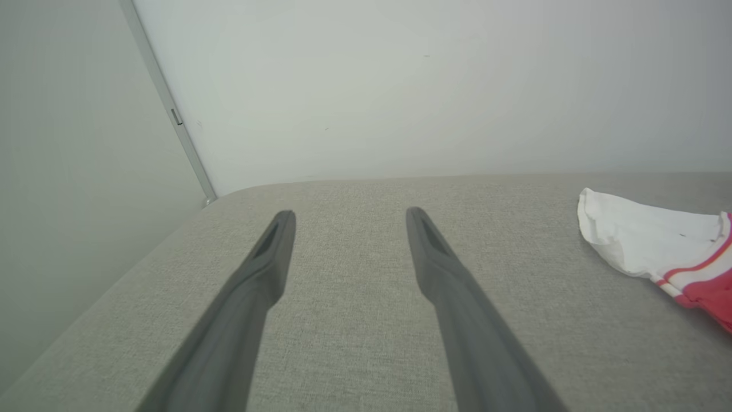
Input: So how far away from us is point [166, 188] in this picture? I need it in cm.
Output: 61.2 cm
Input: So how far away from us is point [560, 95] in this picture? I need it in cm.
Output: 49.1 cm
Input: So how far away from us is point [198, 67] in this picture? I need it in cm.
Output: 58.2 cm
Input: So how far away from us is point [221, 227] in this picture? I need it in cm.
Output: 38.4 cm
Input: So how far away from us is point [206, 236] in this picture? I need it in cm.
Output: 36.8 cm
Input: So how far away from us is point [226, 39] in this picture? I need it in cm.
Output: 54.5 cm
